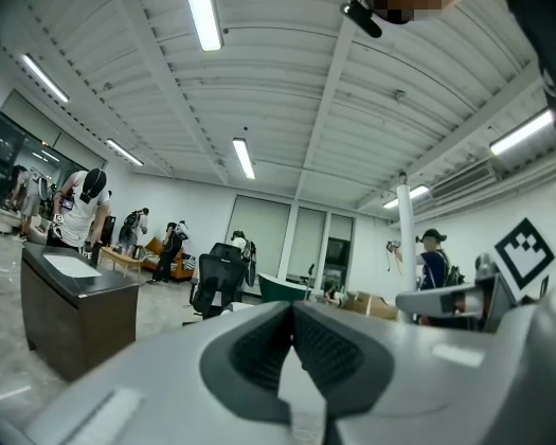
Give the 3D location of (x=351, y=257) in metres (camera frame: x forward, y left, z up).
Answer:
(3.833, -1.883, -0.924)

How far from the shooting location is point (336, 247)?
403.7 centimetres

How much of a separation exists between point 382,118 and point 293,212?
2949mm

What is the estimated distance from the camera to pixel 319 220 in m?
4.14

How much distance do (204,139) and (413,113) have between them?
303.2 centimetres

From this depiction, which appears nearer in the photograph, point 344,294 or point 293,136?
point 293,136

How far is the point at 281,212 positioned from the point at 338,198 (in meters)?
1.54

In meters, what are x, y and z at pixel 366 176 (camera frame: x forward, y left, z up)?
(2.686, -1.665, 0.872)

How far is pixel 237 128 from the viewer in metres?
2.20

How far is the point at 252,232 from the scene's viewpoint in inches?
159.09

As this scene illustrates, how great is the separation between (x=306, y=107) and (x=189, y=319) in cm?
305.1

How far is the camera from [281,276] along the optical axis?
3746mm

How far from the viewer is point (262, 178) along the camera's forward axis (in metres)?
3.75

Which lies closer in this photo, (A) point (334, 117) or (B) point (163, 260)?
(A) point (334, 117)

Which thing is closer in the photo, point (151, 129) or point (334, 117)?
point (334, 117)

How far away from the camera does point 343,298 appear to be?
3389mm

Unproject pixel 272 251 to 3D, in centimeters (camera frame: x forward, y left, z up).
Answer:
(396.1, 13.5, -73.4)

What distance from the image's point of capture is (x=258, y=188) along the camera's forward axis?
4003 millimetres

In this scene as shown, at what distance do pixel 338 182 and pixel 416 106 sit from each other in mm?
2100

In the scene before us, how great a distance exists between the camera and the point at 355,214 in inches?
160.45

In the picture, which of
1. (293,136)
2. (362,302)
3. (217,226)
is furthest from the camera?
(217,226)

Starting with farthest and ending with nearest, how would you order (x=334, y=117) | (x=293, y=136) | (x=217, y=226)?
(x=217, y=226) > (x=293, y=136) > (x=334, y=117)

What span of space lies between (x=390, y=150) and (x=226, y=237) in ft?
12.70
